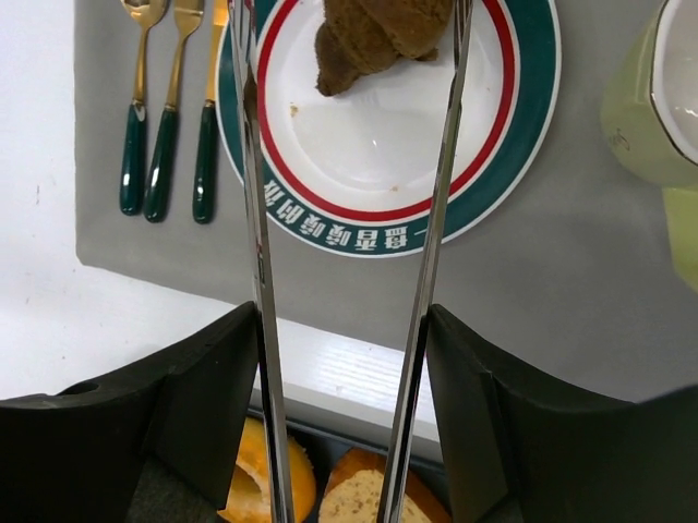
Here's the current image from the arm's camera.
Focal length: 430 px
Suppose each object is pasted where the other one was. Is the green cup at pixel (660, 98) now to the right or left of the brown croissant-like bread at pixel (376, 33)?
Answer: left
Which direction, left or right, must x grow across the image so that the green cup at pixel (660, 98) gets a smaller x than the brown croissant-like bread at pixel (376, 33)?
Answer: left
